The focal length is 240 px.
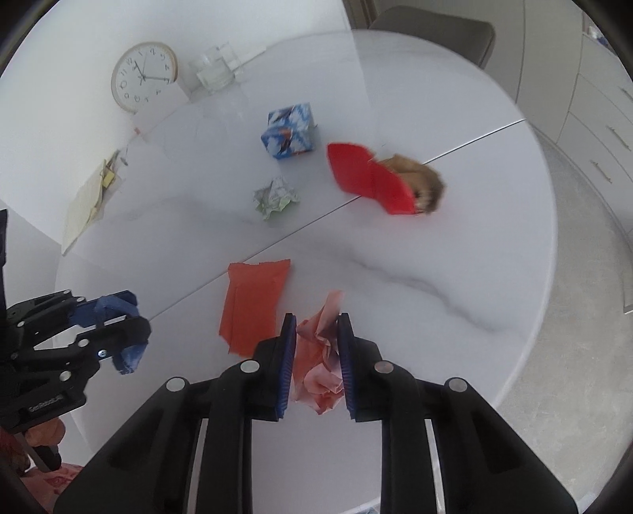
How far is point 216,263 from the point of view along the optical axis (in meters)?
0.227

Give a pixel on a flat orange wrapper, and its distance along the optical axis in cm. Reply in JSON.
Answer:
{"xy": [253, 303], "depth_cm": 17.3}

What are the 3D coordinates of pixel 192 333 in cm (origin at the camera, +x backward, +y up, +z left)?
(-20.1, -6.9, 11.6)

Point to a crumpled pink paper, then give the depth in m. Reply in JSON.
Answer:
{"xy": [321, 368], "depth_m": 0.114}

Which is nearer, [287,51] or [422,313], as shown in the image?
[422,313]

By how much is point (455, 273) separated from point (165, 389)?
0.184 m

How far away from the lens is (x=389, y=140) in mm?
233

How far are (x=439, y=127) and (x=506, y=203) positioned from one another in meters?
0.120

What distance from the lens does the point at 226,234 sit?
0.783 feet

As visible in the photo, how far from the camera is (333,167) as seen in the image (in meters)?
0.183

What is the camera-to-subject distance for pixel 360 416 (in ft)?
0.211

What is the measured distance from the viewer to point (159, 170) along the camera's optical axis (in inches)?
14.69

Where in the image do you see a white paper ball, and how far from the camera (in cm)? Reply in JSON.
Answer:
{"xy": [275, 197], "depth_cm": 21.6}

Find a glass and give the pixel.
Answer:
[214,69]

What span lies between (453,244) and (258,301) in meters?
0.155

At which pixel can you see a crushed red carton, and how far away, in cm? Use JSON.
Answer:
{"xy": [372, 180], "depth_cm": 17.9}

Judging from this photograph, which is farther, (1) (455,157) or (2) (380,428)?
(1) (455,157)

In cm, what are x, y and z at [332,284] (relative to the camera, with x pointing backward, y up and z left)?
(-18.4, -1.8, -1.3)

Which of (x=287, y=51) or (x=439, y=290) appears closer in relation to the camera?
(x=439, y=290)

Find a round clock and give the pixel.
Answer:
(143, 77)

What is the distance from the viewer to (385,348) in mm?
153

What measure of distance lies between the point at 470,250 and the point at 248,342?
181 mm

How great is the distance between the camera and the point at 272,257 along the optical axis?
0.210 m
